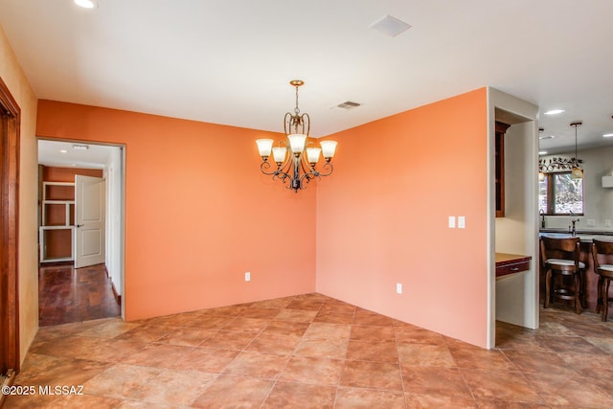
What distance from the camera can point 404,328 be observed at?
3783 mm

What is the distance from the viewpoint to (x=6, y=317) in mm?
2584

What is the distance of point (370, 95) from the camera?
3443mm

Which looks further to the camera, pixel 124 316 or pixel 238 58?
pixel 124 316

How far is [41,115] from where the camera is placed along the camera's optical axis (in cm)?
358

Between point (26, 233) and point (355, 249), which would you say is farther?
point (355, 249)

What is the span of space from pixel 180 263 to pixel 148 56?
257 cm

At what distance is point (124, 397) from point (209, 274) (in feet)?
7.08

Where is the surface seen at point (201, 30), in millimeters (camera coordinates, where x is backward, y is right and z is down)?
(-2211, -678, -1126)

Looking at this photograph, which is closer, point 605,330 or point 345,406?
point 345,406

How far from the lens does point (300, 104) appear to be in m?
3.77

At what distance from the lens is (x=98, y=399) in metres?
2.37

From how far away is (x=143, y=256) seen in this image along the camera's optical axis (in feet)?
13.3

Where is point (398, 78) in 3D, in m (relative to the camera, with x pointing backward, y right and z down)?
(-3.00, 0.81, -1.11)

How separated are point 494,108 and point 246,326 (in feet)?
11.3

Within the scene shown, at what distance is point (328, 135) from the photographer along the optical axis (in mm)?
5262

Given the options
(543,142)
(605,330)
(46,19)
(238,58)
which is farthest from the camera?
(543,142)

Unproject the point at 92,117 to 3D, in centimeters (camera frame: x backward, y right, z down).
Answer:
(-381, -238, -97)

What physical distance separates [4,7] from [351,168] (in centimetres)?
374

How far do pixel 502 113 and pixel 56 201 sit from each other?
9.47m

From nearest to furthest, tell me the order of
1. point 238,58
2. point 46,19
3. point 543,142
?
point 46,19
point 238,58
point 543,142

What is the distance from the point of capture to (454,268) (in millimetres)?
3486

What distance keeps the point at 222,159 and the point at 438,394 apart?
3.59 meters
